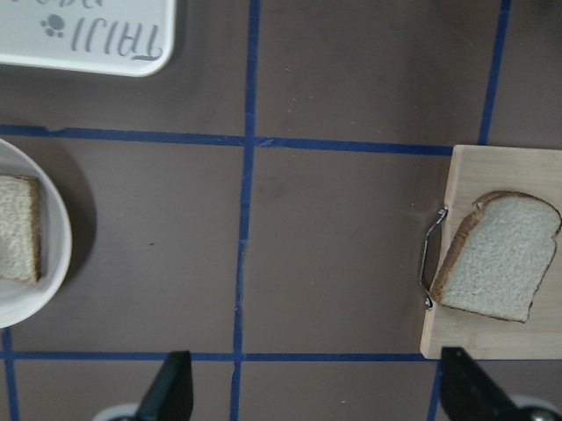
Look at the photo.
Going 200 mm along the direction the fingers point: short of the dark brown crust at (475, 217) still? Answer yes or no. -> Yes.
What is the depth gap between the gripper fingertips and the bread at (502, 249), along the approach direction only? Answer in mm. -> 259 mm.
What's the gripper-frame vertical offset between the gripper's line and the dark brown crust at (475, 217)? Answer in mm. -> 23 mm up.
How far across, left or right, is the bread at (502, 249) from the jaws? Answer in mm. -> 213 mm to the right.
Is the dark brown crust at (475, 217) on the gripper's right or left side? -> Right.
